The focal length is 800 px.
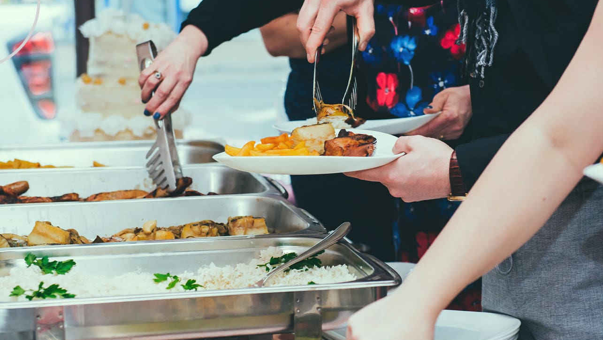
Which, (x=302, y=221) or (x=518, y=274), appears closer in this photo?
(x=518, y=274)

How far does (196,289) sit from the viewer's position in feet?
3.64

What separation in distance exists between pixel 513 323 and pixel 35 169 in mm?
1405

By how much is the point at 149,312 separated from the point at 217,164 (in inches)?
46.0

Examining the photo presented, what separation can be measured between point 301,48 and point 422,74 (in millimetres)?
477

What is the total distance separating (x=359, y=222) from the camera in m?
2.30

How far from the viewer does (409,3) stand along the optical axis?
1.63 meters

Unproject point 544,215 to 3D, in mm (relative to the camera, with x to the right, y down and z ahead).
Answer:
(249, 46, 809)

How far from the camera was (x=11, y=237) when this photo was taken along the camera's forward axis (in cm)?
161

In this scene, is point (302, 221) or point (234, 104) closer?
point (302, 221)

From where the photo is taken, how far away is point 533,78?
1234mm

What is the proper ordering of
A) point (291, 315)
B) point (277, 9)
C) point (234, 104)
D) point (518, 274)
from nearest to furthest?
point (291, 315)
point (518, 274)
point (277, 9)
point (234, 104)

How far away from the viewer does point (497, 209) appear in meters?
0.78

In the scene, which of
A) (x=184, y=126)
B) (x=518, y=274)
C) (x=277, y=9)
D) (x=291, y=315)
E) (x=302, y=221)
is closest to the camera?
(x=291, y=315)

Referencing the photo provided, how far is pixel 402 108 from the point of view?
2012mm

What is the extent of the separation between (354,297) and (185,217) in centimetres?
79

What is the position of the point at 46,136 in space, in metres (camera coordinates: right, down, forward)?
(-1.18, -0.15, 3.76)

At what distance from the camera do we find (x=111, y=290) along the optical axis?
3.89 ft

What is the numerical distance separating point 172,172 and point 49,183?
1.38 feet

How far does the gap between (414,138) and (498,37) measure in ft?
0.67

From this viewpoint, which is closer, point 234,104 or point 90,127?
point 90,127

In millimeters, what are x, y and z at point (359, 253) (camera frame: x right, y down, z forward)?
(93, 133, 1269)

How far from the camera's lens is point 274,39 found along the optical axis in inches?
92.0
